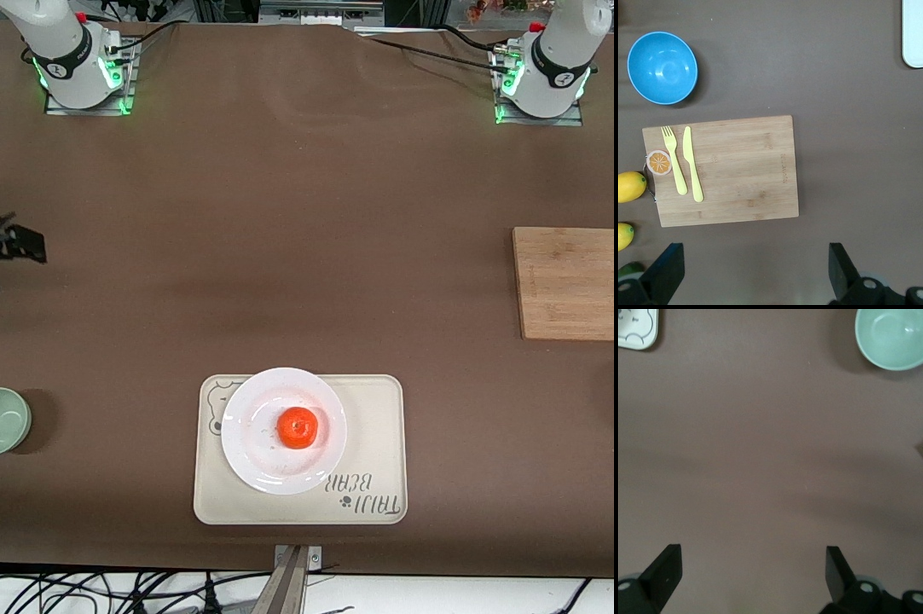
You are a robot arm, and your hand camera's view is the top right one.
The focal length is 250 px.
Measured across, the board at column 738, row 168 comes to 0.240 meters.
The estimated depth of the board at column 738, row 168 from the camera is 0.557 meters.
